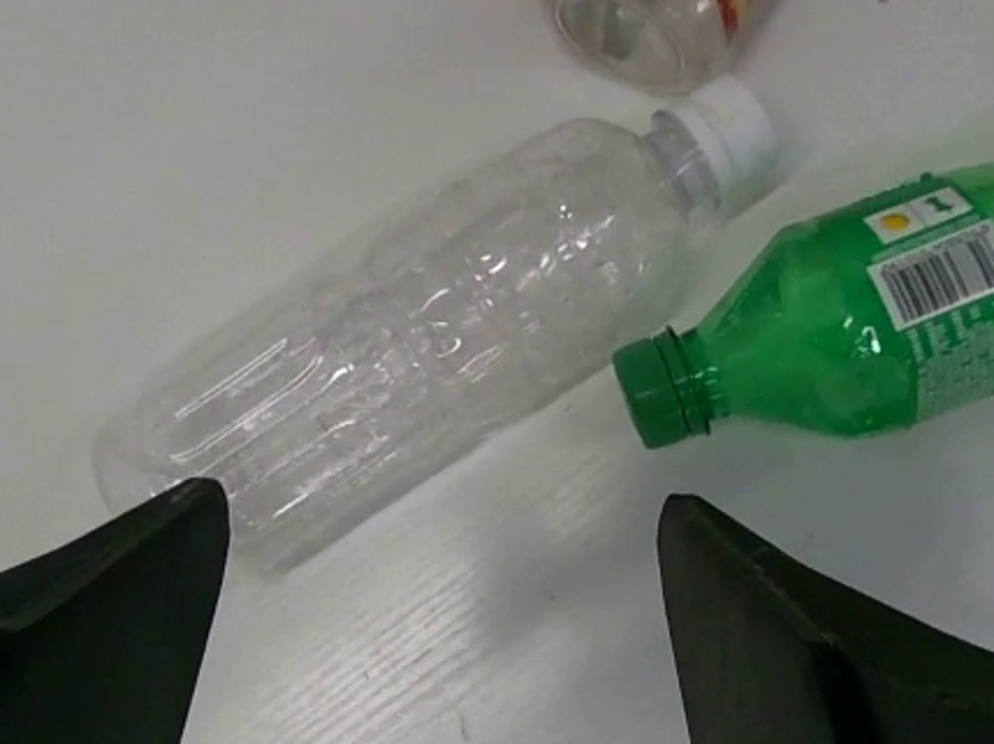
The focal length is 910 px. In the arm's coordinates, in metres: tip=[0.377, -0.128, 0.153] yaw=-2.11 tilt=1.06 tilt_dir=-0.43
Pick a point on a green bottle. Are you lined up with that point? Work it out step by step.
Green bottle: at (916, 302)
Going straight down, the gripper lands at: (539, 539)
Offset right in the image ~ 0.097 m
Offset up in the image ~ 0.054 m
Image right, in the arm's axes = (cos(yaw), sin(yaw)) = (cos(-2.11), sin(-2.11)) = (-0.513, -0.858)
Image up, in the arm's axes = (-sin(yaw), cos(yaw)) = (0.858, -0.513)
Move = offset right * image right + offset up * image up = 0.097 * (-0.513, -0.858) + 0.054 * (0.858, -0.513) = (-0.003, -0.111) m
New position = tip + move = (0.377, -0.128) + (-0.003, -0.111) = (0.374, -0.239) m
Distance to move = sqrt((-0.003)**2 + (-0.111)**2) = 0.111 m
Lined up (within 0.02 m)? 0.111 >= 0.02, so no
